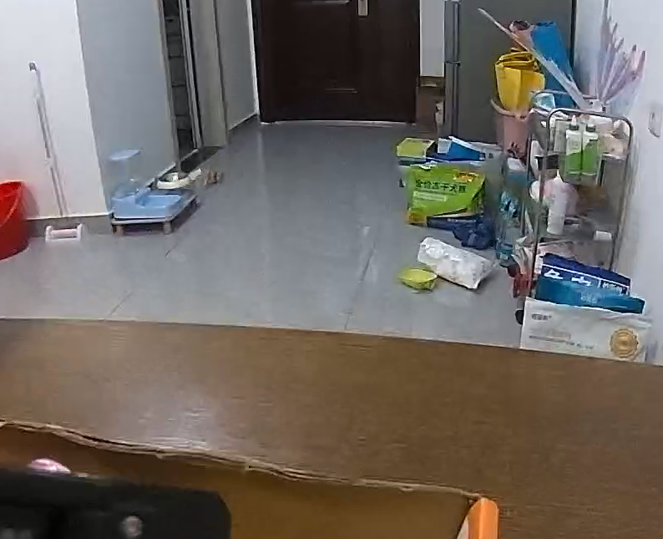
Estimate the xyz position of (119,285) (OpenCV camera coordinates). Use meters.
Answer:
(-0.762, 0.036, 2.175)

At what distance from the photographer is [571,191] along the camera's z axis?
1.663 meters

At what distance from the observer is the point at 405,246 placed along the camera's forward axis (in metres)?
2.363

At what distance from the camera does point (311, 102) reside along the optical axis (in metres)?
4.384

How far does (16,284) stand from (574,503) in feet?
7.946

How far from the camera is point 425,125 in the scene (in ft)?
13.932

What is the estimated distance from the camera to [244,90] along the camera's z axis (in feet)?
14.144

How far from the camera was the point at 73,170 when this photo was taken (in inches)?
99.41

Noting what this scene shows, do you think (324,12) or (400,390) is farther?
(324,12)

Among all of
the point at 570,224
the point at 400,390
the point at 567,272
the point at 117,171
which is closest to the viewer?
the point at 400,390

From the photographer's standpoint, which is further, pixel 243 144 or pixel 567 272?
pixel 243 144

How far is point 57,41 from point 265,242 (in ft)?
4.032

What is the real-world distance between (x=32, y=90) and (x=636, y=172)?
2.274m

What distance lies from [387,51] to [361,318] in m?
2.843

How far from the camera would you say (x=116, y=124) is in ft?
8.706

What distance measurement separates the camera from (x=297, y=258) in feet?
7.570

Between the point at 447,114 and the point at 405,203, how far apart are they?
455mm

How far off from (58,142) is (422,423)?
8.423 ft

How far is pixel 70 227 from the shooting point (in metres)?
2.646

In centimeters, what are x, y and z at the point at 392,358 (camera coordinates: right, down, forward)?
(3.5, 5.1, 35.6)

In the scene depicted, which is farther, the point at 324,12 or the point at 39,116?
the point at 324,12

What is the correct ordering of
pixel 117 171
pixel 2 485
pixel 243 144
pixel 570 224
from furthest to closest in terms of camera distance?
1. pixel 243 144
2. pixel 117 171
3. pixel 570 224
4. pixel 2 485

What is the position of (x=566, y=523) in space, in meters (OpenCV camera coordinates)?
(0.103, 0.104, 0.238)
